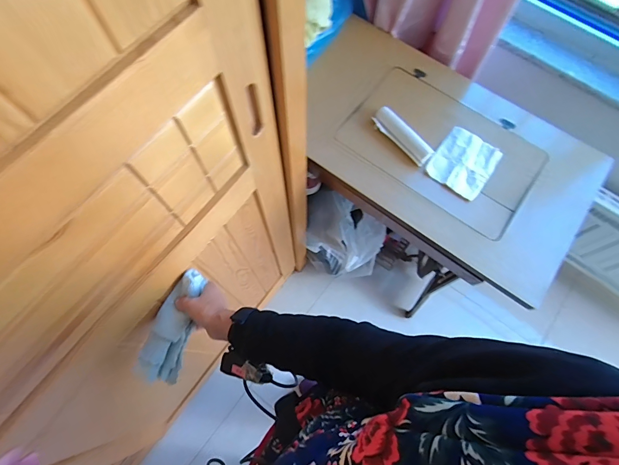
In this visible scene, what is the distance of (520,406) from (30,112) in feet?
1.176

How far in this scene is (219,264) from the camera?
0.719m

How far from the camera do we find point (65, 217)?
13.05 inches

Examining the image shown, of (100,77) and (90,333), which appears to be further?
(90,333)

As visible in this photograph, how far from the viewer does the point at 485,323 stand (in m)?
1.441

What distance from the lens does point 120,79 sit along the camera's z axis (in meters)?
0.297

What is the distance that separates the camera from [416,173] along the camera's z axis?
77.6 cm

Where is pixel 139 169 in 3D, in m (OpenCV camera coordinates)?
(-0.181, -0.068, 0.374)

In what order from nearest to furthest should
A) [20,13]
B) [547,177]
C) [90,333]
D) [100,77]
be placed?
[20,13], [100,77], [90,333], [547,177]

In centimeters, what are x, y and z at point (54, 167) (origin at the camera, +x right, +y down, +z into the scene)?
(-21.4, -5.5, 29.4)

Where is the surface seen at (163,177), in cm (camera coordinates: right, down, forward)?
(-17.3, -6.5, 41.7)

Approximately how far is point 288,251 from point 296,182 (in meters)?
0.425

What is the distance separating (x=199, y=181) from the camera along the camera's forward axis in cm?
48.9

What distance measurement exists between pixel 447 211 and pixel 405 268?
28.42 inches

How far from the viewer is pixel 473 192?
2.497 feet

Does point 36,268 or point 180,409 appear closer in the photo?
point 36,268

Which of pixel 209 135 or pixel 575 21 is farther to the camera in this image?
pixel 575 21

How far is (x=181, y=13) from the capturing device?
12.13 inches

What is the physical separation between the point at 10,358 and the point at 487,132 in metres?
0.987

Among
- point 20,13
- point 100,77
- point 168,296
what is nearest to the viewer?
point 20,13

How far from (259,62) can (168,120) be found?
0.142 meters

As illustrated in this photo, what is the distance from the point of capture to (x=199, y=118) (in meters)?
0.411

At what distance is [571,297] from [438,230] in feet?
3.735
